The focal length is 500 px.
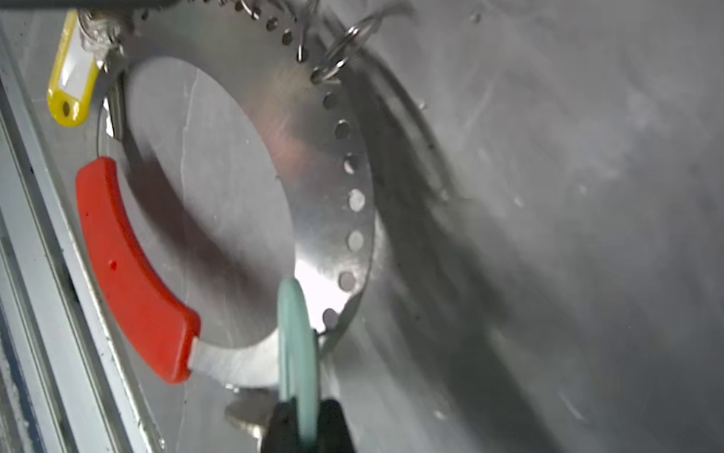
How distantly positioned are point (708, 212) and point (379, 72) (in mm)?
73

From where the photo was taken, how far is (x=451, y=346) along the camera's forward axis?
0.422 feet

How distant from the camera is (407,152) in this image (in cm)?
12.7

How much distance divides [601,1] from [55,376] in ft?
0.716

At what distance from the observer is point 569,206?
11.4cm

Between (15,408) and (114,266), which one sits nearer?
(114,266)

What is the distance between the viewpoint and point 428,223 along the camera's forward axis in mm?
127

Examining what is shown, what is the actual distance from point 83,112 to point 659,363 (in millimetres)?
187

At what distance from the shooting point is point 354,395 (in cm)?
14.2

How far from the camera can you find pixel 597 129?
109mm

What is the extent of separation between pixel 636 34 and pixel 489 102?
0.101 ft

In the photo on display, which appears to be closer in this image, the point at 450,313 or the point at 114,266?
the point at 450,313

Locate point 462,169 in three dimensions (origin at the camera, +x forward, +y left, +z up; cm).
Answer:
(12.2, -2.3, 1.4)

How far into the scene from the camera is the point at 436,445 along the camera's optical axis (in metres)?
0.133

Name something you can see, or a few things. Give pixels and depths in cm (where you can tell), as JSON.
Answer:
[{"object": "keyring", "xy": [298, 113]}, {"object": "pale green key tag", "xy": [294, 328], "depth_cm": 9.9}]

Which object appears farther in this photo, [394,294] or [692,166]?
[394,294]

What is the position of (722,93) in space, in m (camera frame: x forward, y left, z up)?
(0.100, -0.067, 0.024)

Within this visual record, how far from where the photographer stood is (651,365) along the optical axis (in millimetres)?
112
